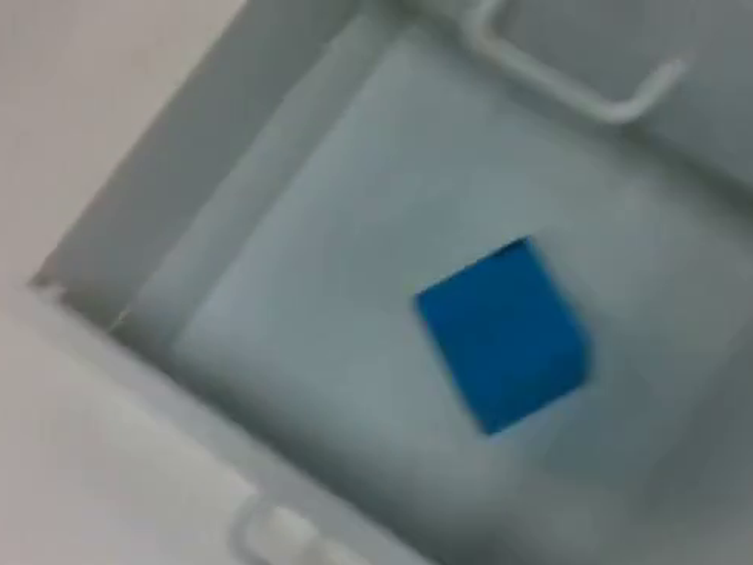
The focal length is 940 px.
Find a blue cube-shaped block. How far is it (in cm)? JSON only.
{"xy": [513, 343], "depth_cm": 33.2}
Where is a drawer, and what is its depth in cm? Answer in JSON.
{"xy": [619, 541], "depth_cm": 36.5}
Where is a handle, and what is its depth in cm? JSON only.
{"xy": [482, 34], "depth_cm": 31.9}
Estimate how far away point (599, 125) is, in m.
0.43
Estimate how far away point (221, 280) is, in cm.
41.4
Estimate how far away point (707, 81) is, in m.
0.29
